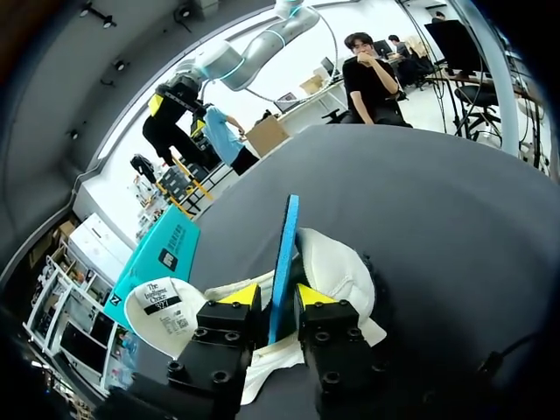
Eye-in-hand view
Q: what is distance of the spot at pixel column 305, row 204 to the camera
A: about 36.3 centimeters
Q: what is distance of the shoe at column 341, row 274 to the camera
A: about 9.9 centimeters
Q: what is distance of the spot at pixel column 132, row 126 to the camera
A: about 222.6 centimeters
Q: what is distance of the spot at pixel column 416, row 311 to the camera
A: about 11.7 centimeters
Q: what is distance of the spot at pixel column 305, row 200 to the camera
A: about 37.3 centimeters
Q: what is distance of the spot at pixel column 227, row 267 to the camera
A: about 37.2 centimeters
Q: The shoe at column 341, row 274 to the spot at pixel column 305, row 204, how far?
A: about 27.0 centimeters
